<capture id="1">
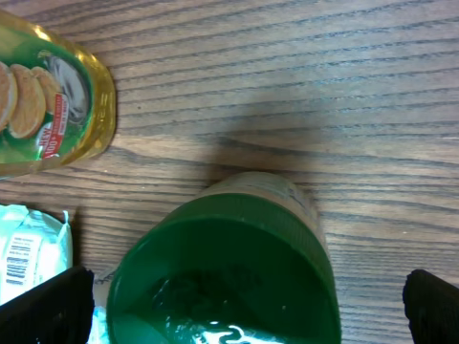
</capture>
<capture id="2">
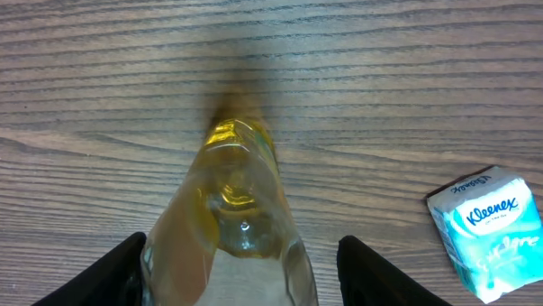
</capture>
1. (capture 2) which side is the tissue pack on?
right
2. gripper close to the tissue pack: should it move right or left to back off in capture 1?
right
